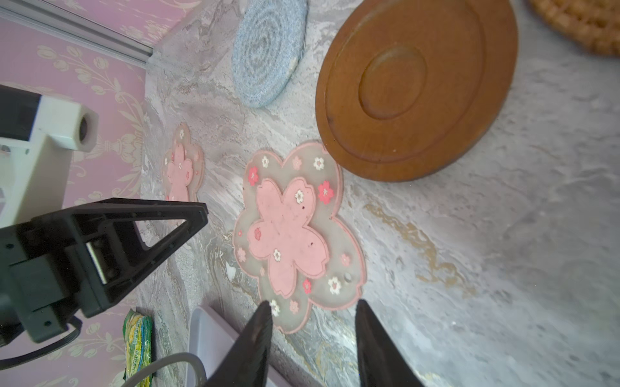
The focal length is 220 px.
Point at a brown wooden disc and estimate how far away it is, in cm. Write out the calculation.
Pixel: (418, 67)
Edges: (316, 90), (507, 90)
Size in the image = 507 - 316 = 191 px
Actual size ≈ 10.7 cm
Distance from the camera = focal length × actual size / size in the image = 220 × 10.7 / 191 = 12.3 cm
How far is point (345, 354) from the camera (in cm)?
15.4
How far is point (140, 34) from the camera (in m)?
0.460
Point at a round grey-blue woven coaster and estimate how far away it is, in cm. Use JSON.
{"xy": [268, 49], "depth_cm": 20.1}
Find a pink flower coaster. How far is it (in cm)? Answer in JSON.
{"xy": [298, 250], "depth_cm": 18.3}
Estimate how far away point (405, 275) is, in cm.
12.9
